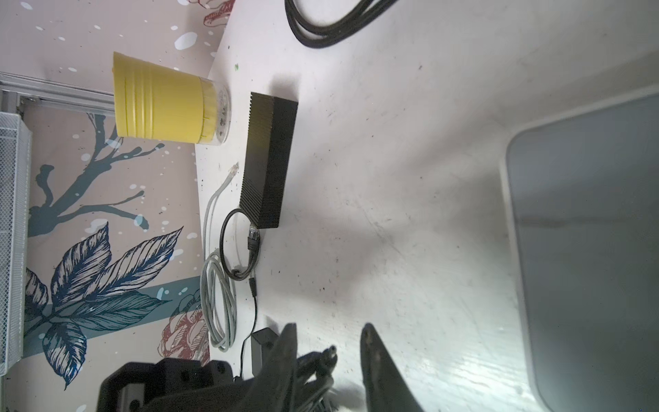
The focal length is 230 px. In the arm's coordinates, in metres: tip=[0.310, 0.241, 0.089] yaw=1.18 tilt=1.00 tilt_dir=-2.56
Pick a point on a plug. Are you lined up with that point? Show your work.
Plug: at (330, 351)
Where the gripper would land if lowered straight down: (425, 292)
Offset right in the image ~ -0.015 m
Offset up in the image ~ -0.017 m
Image right, in the arm's axes = (cos(yaw), sin(yaw)) = (cos(1.18), sin(1.18)) = (0.381, 0.925)
Image up, in the arm's axes = (-sin(yaw), cos(yaw)) = (-0.925, 0.381)
Move = offset right * image right + offset up * image up = -0.015 * (0.381, 0.925) + (-0.017) * (-0.925, 0.381) = (0.010, -0.020) m
Target = tip + move = (0.310, 0.241) + (0.010, -0.020) = (0.320, 0.221) m
Length of the move = sqrt(0.010**2 + (-0.020)**2) = 0.022 m
Lined up (within 0.02 m)? 0.022 >= 0.02, so no
